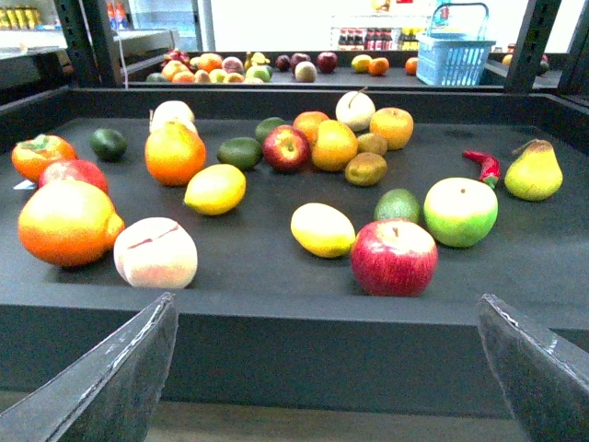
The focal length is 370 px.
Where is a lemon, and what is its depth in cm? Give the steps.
Location: (322, 229)
Opposite edges: (311, 252), (334, 207)
Size in the image = sqrt((334 - 311)^2 + (252 - 207)^2) = 51 px
Physical size: about 6.2 cm
Distance from the camera = focal length * physical size / size in the image = 370 * 6.2 / 51 = 45.0 cm
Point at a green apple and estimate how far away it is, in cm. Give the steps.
Location: (460, 210)
Opposite edges: (423, 203), (495, 221)
Size in the image = sqrt((495 - 423)^2 + (221 - 203)^2) = 74 px
Physical size: about 8.5 cm
Distance from the camera = focal length * physical size / size in the image = 370 * 8.5 / 74 = 42.5 cm
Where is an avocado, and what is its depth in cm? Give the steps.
Location: (398, 205)
Opposite edges: (377, 203), (418, 206)
Size in the image = sqrt((418 - 377)^2 + (206 - 203)^2) = 41 px
Physical size: about 5.3 cm
Distance from the camera = focal length * physical size / size in the image = 370 * 5.3 / 41 = 47.8 cm
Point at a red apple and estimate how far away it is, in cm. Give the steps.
Location: (395, 257)
Opposite edges: (350, 255), (437, 258)
Size in the image = sqrt((437 - 350)^2 + (258 - 255)^2) = 87 px
Physical size: about 8.2 cm
Distance from the camera = focal length * physical size / size in the image = 370 * 8.2 / 87 = 34.9 cm
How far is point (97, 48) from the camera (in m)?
0.951
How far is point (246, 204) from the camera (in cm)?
55.3
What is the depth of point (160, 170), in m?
0.583
